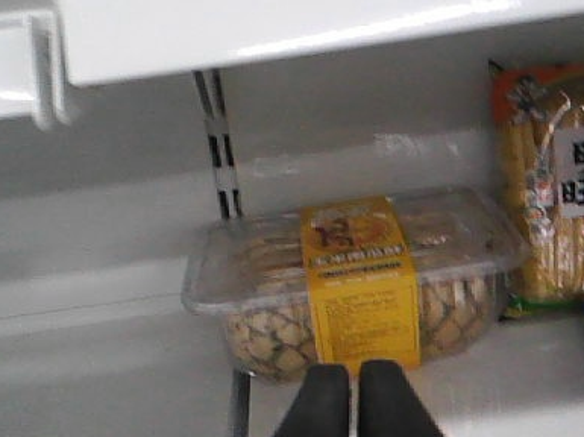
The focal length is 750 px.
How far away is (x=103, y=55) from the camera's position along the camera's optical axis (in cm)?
23.3

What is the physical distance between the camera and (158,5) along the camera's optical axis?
23.3cm

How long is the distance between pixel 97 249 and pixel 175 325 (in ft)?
0.309

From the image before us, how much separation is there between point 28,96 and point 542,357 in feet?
1.402

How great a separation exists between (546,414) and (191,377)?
10.57 inches

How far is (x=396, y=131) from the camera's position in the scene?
2.059 feet

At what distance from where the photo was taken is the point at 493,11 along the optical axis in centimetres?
22.9

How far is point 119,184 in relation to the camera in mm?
638

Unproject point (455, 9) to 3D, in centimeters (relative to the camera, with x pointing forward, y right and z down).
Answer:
(23.0, 5.2, -6.6)

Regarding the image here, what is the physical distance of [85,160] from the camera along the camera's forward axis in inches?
24.72

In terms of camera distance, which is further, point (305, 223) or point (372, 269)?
point (305, 223)

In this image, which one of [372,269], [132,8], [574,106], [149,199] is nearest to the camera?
[132,8]

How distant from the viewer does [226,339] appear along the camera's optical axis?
0.525m

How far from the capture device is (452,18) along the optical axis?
0.755ft

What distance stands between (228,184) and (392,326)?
0.203 meters

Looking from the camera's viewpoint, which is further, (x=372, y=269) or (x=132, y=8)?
(x=372, y=269)

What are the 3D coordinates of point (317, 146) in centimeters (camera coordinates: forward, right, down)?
(63.2, 2.3, -6.2)

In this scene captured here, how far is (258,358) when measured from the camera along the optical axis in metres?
0.542

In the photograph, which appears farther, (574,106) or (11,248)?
(11,248)

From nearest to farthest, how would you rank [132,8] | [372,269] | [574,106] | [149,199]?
[132,8]
[372,269]
[574,106]
[149,199]

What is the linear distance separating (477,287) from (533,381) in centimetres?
7.8

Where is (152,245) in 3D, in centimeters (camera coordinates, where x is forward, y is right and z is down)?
(66.1, -12.2, 2.3)

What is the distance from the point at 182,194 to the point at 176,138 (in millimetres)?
50
